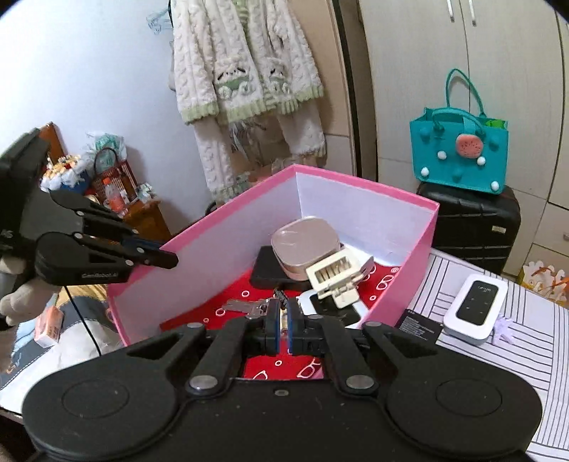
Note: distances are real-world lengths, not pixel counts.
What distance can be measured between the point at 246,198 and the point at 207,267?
98 mm

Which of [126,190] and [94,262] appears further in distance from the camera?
[126,190]

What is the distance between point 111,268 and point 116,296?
78mm

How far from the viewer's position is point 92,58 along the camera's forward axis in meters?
0.800

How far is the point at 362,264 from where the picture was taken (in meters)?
0.283

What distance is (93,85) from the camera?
88.4 cm

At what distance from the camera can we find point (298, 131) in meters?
1.151

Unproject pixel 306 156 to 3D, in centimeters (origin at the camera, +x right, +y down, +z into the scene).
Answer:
(11.6, -42.9, 121.1)

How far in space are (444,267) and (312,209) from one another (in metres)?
0.207

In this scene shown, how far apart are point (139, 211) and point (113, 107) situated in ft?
2.018

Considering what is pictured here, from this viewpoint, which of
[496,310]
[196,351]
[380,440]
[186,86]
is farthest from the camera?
[186,86]

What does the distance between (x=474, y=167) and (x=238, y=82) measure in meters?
0.817

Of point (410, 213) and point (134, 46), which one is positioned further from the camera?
point (134, 46)

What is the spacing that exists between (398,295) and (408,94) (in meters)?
0.842

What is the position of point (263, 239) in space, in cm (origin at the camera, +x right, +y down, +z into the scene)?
(-2.5, -0.9, 36.6)

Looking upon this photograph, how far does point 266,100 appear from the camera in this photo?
880mm

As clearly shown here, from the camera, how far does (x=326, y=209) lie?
36.2 cm

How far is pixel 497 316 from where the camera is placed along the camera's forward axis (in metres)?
0.227

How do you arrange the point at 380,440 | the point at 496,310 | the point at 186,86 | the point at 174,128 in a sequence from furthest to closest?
the point at 174,128 → the point at 186,86 → the point at 496,310 → the point at 380,440

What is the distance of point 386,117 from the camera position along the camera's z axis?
2.769ft

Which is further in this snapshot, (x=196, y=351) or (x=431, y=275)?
(x=431, y=275)

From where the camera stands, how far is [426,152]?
0.667 m

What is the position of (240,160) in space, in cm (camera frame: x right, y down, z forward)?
(-24.0, -49.8, 148.1)
